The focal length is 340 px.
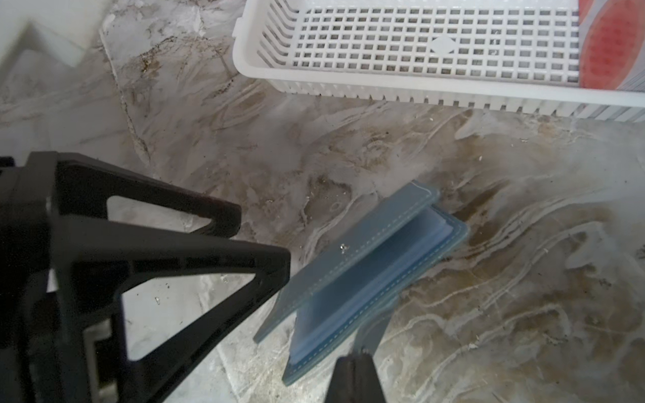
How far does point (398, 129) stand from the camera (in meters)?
0.226

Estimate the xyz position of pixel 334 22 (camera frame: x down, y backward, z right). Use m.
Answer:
(-0.130, -0.256, 0.010)

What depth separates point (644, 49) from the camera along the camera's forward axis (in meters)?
0.138

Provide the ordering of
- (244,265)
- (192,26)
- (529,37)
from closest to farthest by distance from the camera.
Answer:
(244,265) < (529,37) < (192,26)

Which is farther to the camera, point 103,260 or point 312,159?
point 312,159

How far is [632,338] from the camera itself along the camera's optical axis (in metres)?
0.164

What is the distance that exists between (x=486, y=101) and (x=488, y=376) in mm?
147

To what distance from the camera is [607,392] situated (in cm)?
16.4

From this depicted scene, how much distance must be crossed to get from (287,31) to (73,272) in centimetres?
23.0

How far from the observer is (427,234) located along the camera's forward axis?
0.146 meters

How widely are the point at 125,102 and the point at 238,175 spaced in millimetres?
139

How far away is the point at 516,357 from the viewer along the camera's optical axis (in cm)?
18.0

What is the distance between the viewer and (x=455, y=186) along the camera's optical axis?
0.207 m

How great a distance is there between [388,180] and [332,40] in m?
0.112

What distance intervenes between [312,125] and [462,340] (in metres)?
0.163

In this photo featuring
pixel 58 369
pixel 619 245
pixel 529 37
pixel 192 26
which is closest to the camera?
pixel 58 369

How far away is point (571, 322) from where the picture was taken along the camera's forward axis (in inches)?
6.85

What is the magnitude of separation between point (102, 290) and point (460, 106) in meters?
0.206

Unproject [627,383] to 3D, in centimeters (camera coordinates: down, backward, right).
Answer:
(8.5, -16.2, 15.4)

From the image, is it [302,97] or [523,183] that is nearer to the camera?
[523,183]

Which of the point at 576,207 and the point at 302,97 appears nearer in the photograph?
the point at 576,207

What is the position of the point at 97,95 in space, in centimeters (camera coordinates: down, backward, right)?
(-9.2, -32.9, -20.4)

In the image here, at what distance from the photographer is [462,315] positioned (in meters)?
0.193
